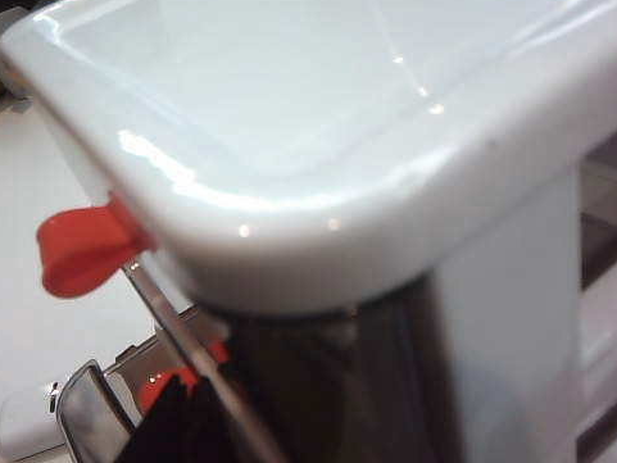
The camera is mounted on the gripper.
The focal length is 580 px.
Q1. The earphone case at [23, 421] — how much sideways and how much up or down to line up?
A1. Left by 4.9 inches and down by 8.7 inches

